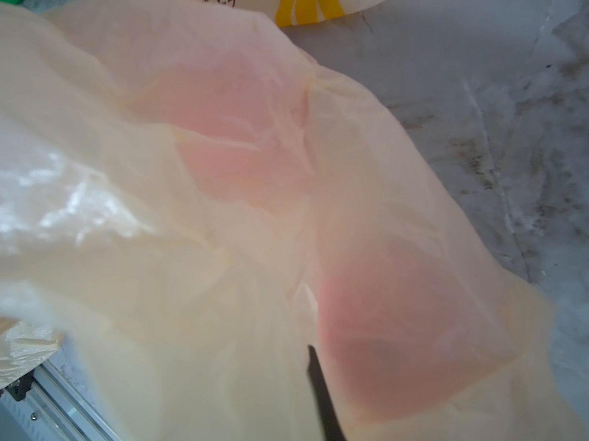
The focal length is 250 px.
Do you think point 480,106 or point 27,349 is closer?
point 480,106

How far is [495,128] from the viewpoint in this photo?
137 mm

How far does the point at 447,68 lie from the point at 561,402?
19.2 centimetres

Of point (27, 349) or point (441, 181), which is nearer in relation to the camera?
point (441, 181)

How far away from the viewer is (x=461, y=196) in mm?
146

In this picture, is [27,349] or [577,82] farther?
[27,349]

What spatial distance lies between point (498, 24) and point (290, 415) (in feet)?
0.653

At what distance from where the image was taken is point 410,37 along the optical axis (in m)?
0.148

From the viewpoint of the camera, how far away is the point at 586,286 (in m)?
0.129

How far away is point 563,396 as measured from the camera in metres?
0.137

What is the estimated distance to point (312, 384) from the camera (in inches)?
2.88

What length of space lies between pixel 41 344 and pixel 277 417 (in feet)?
1.042

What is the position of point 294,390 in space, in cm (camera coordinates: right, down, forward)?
(0.0, 4.6, 7.1)

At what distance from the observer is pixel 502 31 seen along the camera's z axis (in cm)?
13.2

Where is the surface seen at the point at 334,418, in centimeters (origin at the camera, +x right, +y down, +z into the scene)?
(1.0, 4.7, 6.2)

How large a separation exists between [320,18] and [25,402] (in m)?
0.560

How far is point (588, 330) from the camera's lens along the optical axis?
130 millimetres
